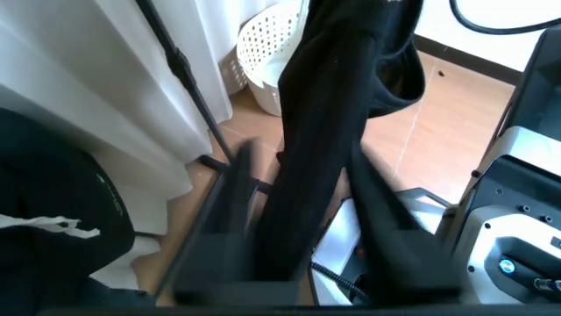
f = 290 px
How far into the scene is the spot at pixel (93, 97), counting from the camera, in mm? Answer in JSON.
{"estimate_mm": 640}
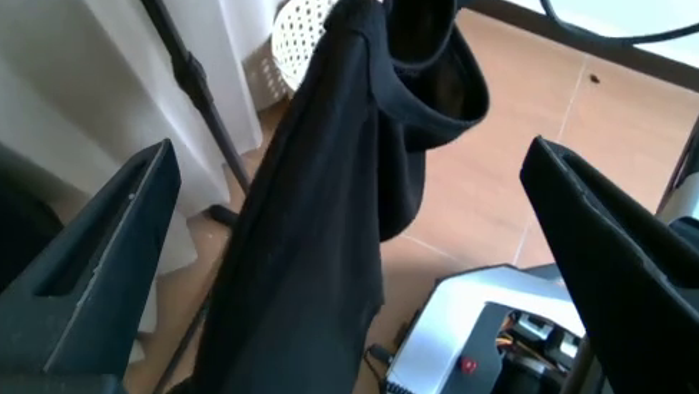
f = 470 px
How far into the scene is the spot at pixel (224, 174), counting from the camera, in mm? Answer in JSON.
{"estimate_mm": 1320}
